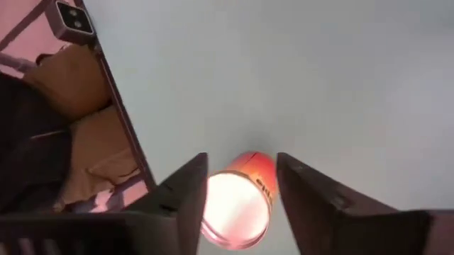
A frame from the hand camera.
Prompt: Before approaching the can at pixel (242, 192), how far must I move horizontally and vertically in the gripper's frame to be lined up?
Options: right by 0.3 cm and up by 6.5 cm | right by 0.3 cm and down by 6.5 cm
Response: right by 0.3 cm and down by 6.5 cm

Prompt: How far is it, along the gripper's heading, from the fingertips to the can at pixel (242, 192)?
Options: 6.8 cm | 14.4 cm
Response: 6.8 cm

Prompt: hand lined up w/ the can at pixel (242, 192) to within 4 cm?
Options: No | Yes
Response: No

